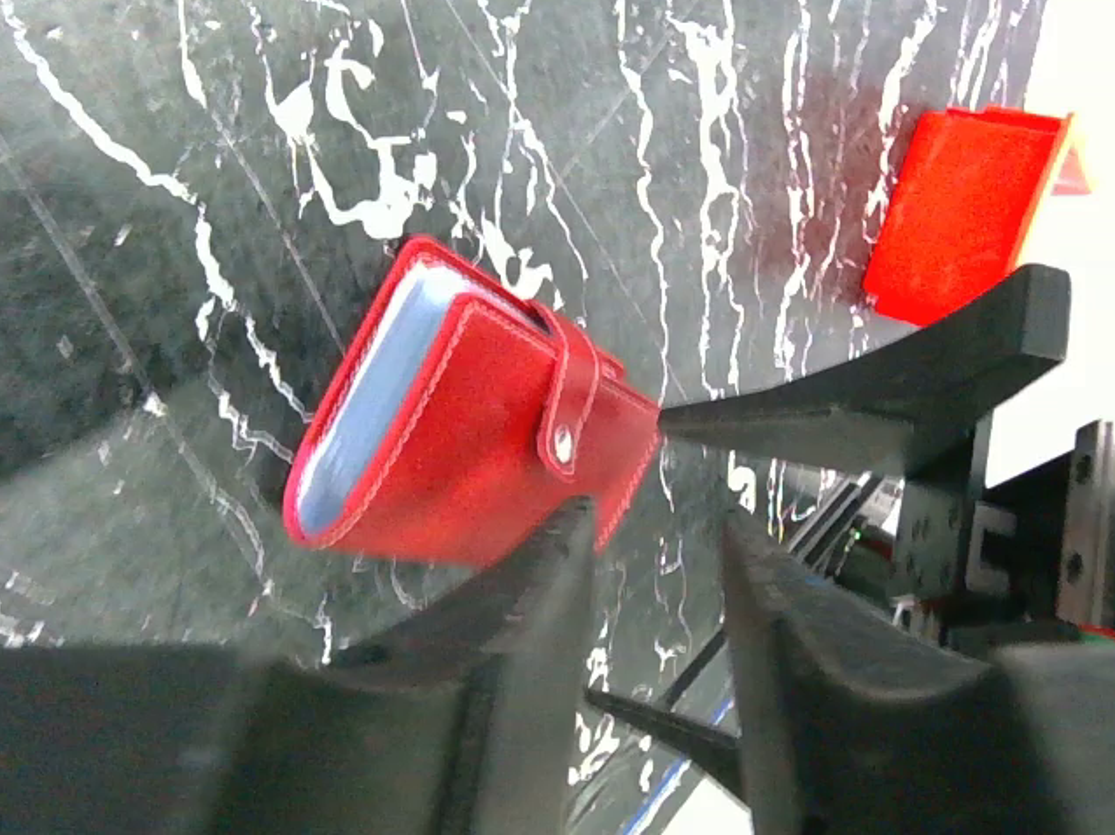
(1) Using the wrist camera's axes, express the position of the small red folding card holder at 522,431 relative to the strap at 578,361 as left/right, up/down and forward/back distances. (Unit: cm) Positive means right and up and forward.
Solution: (-1.4, -1.7, -0.1)
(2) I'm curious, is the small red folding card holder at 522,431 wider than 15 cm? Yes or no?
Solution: No
